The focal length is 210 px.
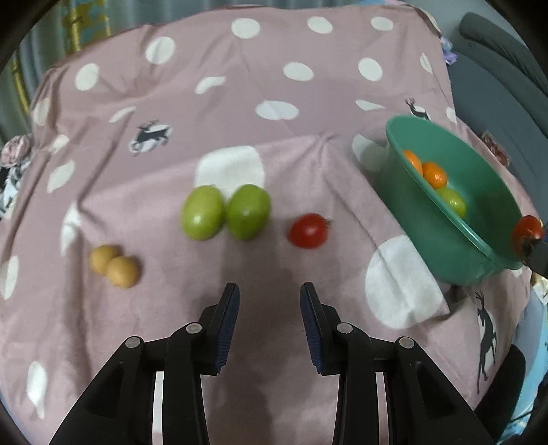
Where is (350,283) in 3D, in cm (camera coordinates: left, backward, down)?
(-6.0, -15.0, 3.8)

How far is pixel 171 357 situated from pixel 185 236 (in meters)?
0.13

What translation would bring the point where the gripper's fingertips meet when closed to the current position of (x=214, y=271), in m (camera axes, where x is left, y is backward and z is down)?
(0.044, -0.026, -0.005)

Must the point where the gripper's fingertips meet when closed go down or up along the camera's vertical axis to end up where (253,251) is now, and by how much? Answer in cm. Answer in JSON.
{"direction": "up", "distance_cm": 2.1}

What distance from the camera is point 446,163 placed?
0.21 meters

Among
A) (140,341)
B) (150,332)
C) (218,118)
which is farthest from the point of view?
(218,118)

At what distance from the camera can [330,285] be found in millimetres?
152

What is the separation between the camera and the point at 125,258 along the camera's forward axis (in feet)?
0.46

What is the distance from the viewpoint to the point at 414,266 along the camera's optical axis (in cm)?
13.1

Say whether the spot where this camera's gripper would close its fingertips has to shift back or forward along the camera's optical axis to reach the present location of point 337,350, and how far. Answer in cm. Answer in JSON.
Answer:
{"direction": "back", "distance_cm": 6.1}

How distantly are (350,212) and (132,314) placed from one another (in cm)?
19.9

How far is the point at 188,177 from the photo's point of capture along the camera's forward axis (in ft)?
0.59

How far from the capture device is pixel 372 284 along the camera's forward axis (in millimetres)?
146

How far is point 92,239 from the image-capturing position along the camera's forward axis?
0.486 ft

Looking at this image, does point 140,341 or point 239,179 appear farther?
point 239,179

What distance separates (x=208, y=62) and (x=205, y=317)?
0.50m

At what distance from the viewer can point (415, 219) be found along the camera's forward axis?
13.3cm

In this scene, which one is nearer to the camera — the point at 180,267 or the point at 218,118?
the point at 180,267

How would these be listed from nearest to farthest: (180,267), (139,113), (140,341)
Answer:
(140,341), (180,267), (139,113)

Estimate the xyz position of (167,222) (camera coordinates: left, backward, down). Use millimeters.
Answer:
(97, -177, -10)

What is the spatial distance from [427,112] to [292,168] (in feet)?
1.67

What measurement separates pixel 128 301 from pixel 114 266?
0.102 ft

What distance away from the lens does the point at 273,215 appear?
18.6cm

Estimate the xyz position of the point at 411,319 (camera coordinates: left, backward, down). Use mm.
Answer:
(-105, -124, 65)

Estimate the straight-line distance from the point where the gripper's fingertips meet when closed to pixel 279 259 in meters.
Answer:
0.04

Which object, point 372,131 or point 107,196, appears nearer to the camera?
point 107,196

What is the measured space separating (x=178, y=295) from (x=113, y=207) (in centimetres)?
11.1
